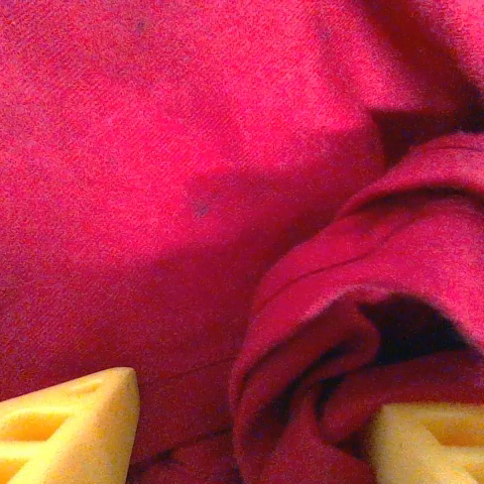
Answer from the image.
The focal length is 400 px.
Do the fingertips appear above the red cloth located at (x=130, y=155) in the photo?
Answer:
No.
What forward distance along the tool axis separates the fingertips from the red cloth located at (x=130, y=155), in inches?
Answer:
Something like 0.5 in.
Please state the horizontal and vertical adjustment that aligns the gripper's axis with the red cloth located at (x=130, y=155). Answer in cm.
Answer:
Shift 2.4 cm to the left and 5.2 cm up.
